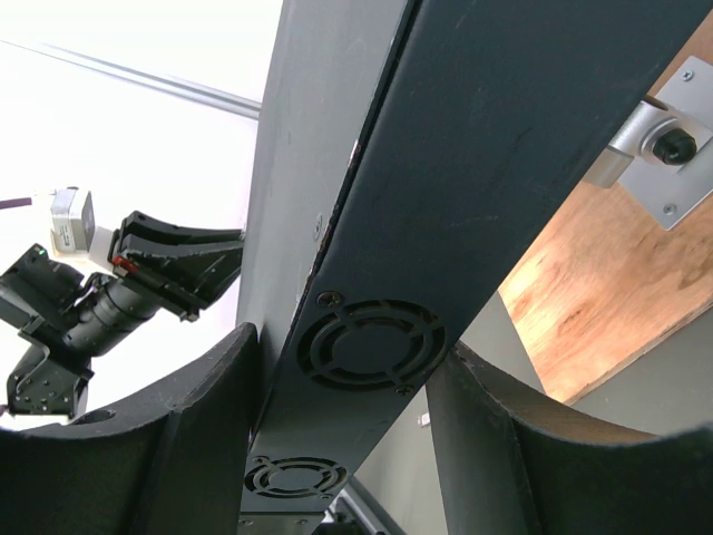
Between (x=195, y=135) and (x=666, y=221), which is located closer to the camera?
(x=666, y=221)

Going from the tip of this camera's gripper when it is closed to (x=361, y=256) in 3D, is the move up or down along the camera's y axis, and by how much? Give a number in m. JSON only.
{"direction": "up", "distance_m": 0.023}

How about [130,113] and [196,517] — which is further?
[130,113]

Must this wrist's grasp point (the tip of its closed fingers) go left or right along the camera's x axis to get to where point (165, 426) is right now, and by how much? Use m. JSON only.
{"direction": "left", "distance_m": 0.027}

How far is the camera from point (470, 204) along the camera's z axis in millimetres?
81

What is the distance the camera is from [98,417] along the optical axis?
72 mm

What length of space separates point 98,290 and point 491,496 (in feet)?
1.415

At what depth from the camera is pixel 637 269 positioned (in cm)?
34.7

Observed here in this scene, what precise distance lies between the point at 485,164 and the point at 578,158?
0.056 feet

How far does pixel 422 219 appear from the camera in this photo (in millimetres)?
82

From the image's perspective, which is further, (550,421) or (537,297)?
(537,297)

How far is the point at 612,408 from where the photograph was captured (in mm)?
356

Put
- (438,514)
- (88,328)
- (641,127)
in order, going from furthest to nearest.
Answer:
(438,514), (88,328), (641,127)

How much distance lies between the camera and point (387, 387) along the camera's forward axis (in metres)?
0.123

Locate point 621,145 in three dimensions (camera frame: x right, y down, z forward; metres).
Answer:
(0.184, -0.087, 0.300)

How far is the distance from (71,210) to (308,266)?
33.4cm

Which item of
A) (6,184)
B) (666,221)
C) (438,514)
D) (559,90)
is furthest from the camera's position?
(6,184)

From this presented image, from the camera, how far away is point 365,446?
0.149 metres

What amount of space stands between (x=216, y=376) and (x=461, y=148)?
0.069 metres

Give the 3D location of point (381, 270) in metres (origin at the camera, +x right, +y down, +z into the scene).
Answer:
(0.005, 0.000, 0.090)

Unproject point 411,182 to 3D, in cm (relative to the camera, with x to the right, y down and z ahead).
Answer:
(1.0, -1.6, 7.7)

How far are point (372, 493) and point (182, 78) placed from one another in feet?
2.864

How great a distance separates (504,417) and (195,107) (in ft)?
3.276

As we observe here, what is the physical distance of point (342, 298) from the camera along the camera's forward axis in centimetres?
9.5

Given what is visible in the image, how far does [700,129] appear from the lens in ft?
0.975

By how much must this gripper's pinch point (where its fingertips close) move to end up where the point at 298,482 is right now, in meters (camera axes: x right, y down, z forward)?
(-0.018, 0.059, 0.014)

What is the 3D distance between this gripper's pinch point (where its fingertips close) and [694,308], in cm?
28.8
